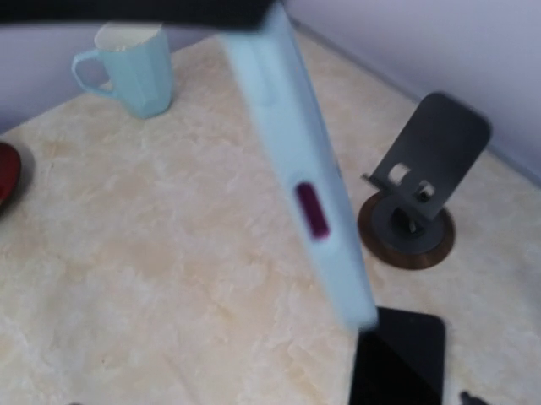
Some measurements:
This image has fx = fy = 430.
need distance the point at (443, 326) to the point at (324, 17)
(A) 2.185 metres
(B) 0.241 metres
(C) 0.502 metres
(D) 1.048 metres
(C)
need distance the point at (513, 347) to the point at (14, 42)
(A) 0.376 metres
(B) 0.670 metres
(B)
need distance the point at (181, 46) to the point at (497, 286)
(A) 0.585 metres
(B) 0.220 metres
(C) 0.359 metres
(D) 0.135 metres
(A)
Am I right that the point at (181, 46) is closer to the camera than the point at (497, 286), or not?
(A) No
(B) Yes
(A)
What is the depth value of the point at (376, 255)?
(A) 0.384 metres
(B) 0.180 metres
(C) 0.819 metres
(A)
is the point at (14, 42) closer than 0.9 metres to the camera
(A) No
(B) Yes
(B)
